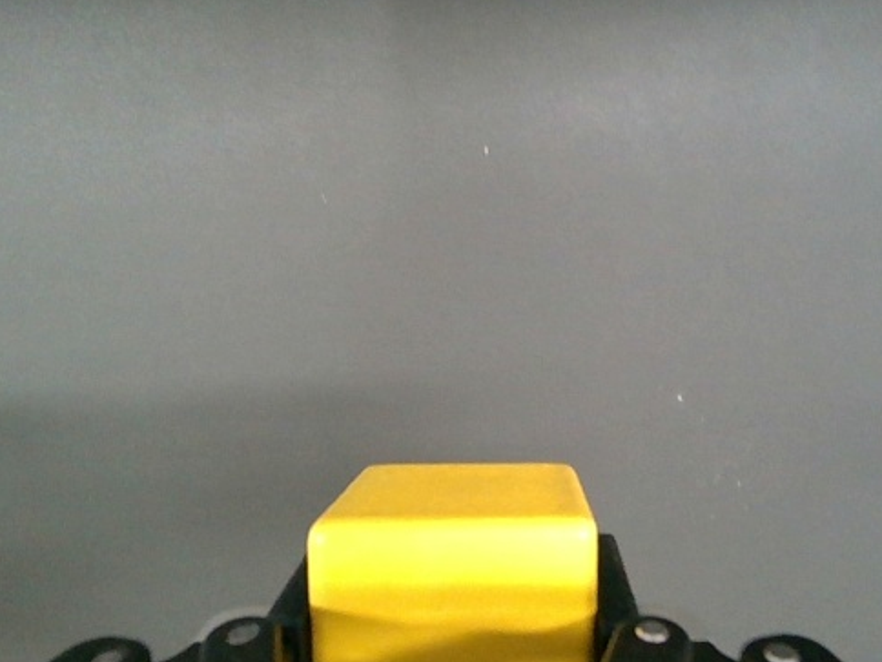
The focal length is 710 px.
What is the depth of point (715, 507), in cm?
55.5
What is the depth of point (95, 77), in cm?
49.5
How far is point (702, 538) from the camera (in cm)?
56.1
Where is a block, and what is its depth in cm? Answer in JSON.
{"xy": [451, 568], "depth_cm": 11.7}
